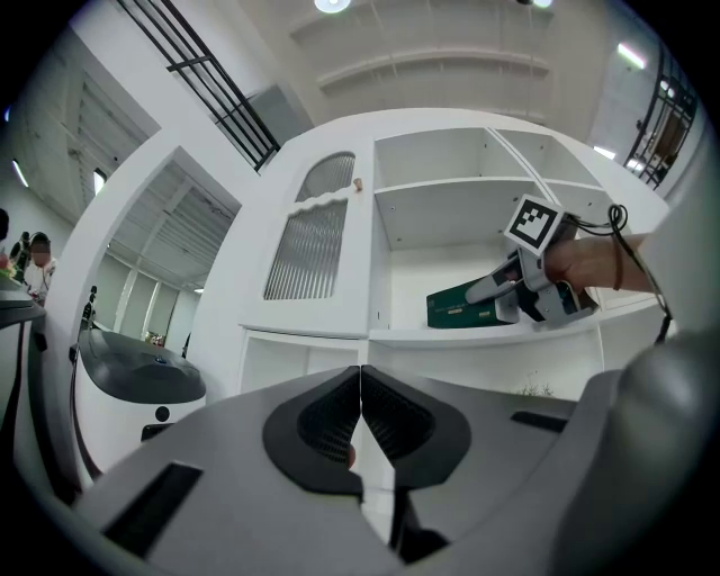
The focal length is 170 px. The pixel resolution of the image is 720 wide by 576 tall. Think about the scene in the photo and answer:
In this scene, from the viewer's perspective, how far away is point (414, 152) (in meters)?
0.497

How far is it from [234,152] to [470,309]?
6.807ft

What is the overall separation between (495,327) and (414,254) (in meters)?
0.381

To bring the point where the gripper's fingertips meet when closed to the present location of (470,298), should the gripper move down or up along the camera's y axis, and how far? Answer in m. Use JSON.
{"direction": "up", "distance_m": 0.034}

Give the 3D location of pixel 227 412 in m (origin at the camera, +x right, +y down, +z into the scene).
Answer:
(-0.053, 0.051, 0.049)

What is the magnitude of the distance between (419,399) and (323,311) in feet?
0.726

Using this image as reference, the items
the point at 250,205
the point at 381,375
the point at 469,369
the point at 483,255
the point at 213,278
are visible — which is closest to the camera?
the point at 381,375

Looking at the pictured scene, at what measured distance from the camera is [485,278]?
21.9 cm

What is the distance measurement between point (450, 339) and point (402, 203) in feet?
1.054

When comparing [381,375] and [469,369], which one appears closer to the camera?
[381,375]

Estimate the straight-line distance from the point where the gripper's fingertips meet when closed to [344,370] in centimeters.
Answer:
2.0

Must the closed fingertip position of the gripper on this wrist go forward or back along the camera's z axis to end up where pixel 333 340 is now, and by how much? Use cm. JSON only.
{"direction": "forward", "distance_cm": 15.0}

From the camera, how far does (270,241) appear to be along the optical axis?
1.319 ft

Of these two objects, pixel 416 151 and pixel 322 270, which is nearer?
pixel 322 270

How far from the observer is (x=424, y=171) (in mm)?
558

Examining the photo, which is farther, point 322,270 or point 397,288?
point 397,288

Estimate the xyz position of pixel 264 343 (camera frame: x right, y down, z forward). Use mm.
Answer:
(-224, 137, 366)

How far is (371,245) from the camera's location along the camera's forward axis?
295mm

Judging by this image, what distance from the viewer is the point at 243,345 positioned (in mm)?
323

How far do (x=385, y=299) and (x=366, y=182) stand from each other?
28.2cm

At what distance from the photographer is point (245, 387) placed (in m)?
0.295

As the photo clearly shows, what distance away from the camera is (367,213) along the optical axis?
32.4 cm

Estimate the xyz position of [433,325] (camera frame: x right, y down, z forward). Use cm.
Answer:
(15.7, 8.2, 33.4)

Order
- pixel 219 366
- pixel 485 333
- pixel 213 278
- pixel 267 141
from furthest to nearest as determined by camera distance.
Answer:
pixel 267 141 → pixel 213 278 → pixel 219 366 → pixel 485 333

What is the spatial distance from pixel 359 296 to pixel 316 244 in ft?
0.521

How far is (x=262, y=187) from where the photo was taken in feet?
4.191

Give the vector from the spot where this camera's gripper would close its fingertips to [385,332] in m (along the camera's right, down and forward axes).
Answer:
(0.031, 0.014, 0.131)
